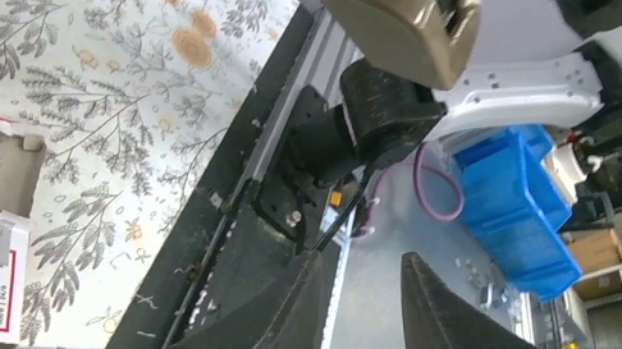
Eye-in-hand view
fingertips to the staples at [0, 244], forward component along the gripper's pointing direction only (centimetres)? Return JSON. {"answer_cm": 5.7}
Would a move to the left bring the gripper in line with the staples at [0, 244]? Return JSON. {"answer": true}
